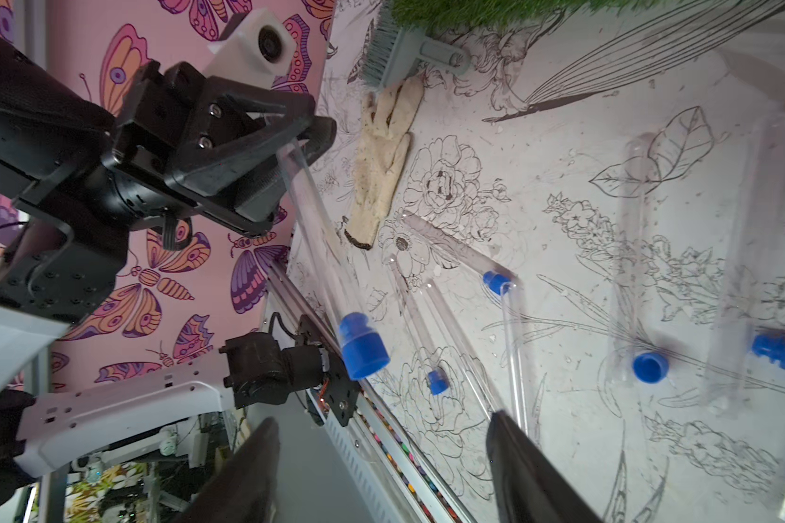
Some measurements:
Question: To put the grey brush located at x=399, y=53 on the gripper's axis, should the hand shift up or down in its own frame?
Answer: up

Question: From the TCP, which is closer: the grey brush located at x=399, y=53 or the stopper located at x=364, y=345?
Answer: the stopper

